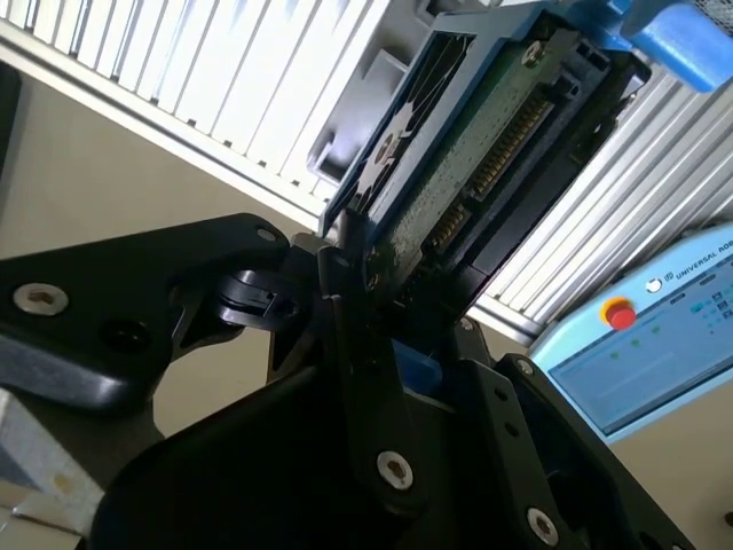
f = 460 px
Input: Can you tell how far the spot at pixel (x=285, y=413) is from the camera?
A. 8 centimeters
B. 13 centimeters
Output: A.
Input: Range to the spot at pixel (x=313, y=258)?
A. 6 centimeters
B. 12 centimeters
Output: B.
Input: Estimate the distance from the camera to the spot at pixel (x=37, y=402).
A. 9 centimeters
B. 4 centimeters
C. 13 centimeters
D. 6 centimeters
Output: D.
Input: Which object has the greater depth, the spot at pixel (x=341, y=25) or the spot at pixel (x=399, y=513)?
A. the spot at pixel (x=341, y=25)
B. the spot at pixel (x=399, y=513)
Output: A.
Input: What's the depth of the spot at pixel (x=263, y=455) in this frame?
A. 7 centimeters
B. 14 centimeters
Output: A.
